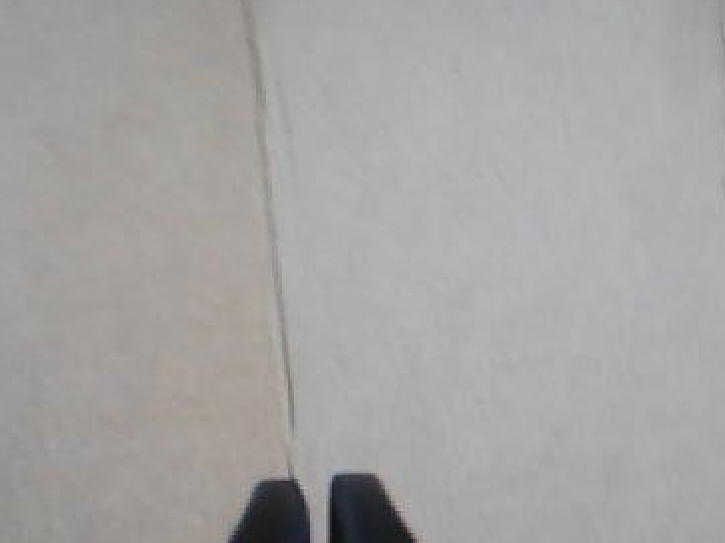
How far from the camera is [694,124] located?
35.7cm

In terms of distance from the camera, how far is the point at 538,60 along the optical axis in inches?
13.22

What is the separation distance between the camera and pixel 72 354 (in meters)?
0.268

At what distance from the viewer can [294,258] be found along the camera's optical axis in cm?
29.7

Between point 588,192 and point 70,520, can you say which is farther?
point 588,192

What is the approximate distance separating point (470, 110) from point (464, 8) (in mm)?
34

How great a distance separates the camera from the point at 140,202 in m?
0.280

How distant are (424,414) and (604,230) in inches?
3.58

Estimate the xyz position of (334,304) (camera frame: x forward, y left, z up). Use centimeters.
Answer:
(30.0, 0.9, -1.0)

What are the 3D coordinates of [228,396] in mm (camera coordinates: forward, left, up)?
(284, 39, -36)

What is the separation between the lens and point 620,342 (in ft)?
1.107

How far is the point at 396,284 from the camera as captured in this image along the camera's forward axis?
309 mm

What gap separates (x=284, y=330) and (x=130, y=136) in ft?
0.236

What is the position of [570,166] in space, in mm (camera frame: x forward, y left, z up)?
(337, -69, 35)

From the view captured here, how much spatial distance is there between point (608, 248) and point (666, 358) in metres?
0.043

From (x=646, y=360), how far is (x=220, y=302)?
5.87 inches

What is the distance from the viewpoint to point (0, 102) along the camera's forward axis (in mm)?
268

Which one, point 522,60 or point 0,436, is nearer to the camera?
point 0,436

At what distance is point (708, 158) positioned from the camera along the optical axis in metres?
0.358

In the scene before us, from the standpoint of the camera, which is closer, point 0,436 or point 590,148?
point 0,436

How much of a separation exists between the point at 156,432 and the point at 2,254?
6.5cm
